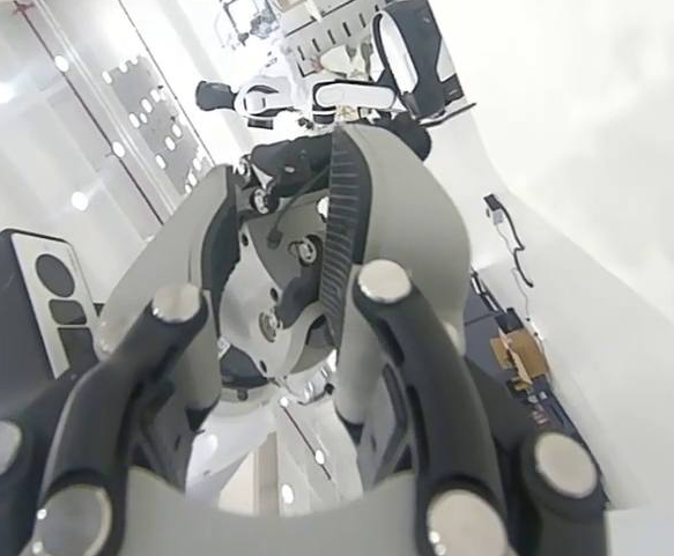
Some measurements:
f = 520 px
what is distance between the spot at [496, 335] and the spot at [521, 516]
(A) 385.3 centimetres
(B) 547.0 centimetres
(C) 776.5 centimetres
(B)
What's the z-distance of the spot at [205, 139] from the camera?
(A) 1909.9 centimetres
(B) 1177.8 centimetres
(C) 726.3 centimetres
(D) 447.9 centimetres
(C)
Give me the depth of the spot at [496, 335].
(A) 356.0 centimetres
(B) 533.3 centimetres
(B)
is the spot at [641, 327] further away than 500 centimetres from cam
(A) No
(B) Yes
(A)
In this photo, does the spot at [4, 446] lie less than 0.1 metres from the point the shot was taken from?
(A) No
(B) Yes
(B)
